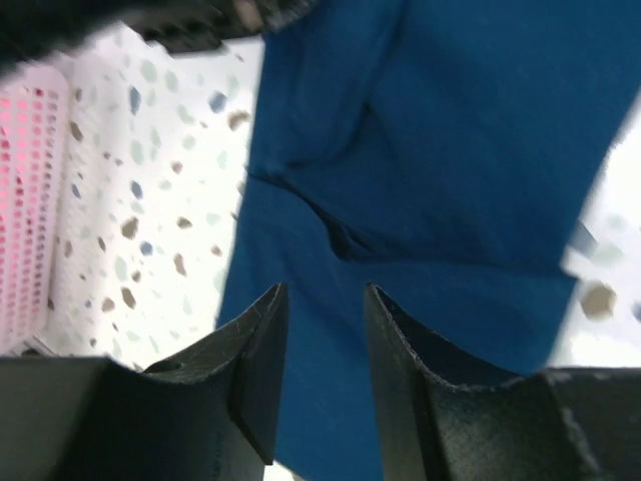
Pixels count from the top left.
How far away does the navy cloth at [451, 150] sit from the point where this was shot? Its depth is about 21 centimetres.
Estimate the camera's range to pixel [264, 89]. Roughly 26 centimetres.
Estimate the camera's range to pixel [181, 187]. The depth is 31 centimetres.
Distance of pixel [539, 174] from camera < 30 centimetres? yes
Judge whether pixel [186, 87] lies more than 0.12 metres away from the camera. yes
